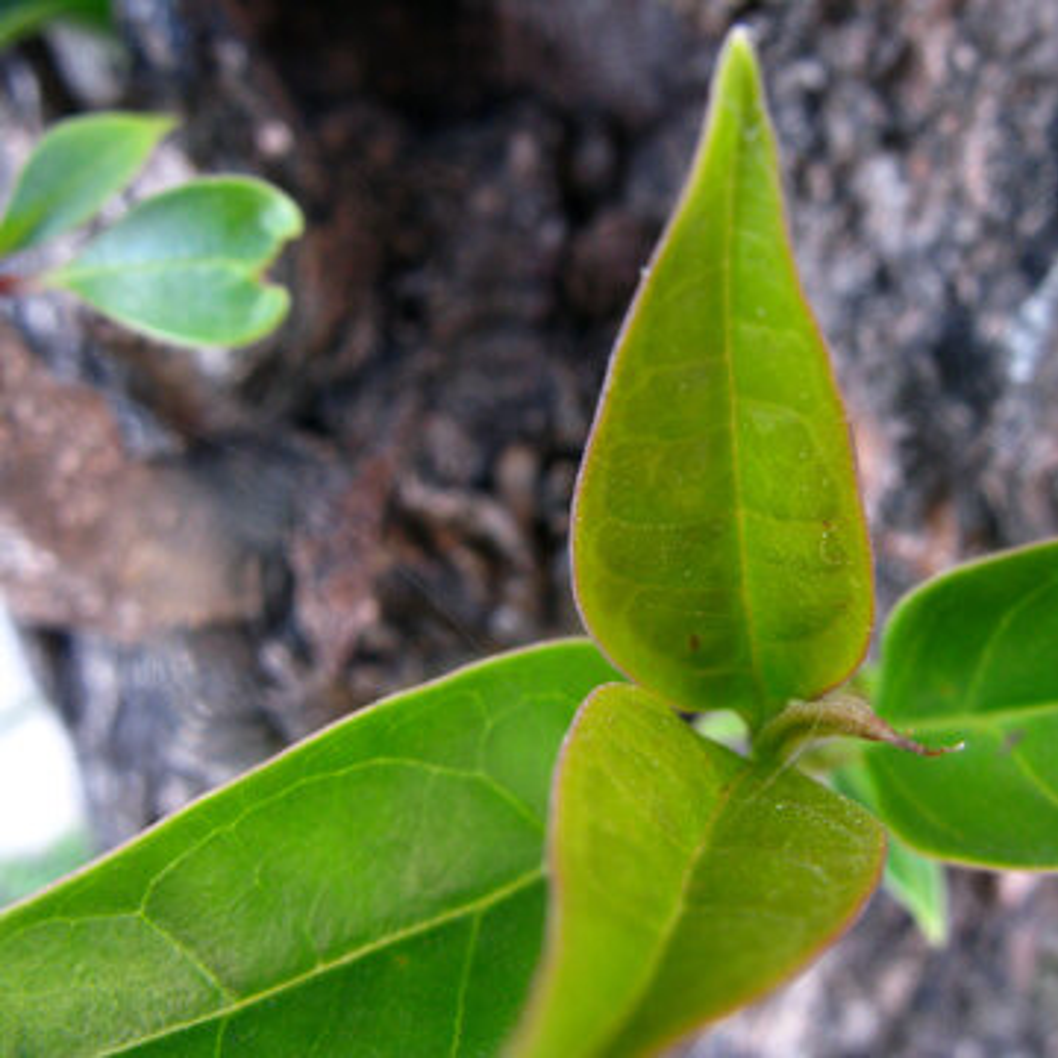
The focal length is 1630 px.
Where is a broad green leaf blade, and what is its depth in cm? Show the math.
Position in the image: (727, 451)
Edges: (727, 703), (733, 33)
Apparent size = sqrt((733 - 727)^2 + (703 - 33)^2) = 670 px
Physical size: about 3.6 cm
Depth = focal length * physical size / apparent size = 1630 * 3.6 / 670 = 8.8 cm
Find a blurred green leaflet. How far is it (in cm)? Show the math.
Position in the image: (189, 263)
Edges: (45, 283), (301, 230)
Apparent size = sqrt((301 - 45)^2 + (283 - 230)^2) = 261 px
Physical size: about 2.1 cm
Depth = focal length * physical size / apparent size = 1630 * 2.1 / 261 = 13.1 cm
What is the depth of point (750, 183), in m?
0.080
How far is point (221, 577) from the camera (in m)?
0.173
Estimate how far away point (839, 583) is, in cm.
9.2
